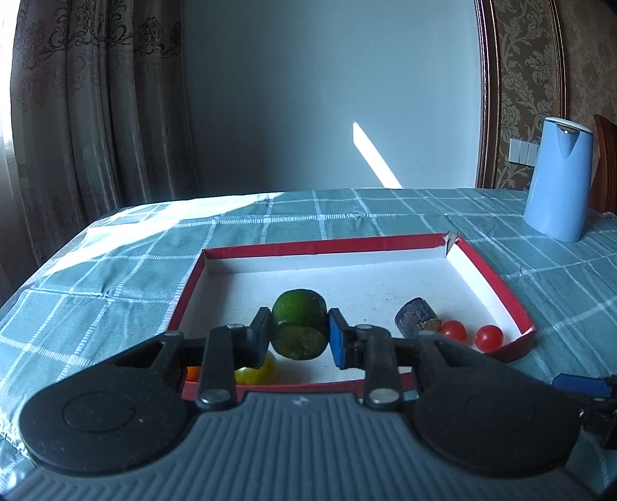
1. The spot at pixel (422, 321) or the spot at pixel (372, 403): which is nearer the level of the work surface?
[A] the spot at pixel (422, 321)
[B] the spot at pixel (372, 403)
[A]
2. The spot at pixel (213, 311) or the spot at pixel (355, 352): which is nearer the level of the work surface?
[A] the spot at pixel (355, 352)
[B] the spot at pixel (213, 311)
[B]
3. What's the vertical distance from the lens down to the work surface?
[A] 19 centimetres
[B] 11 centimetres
[A]
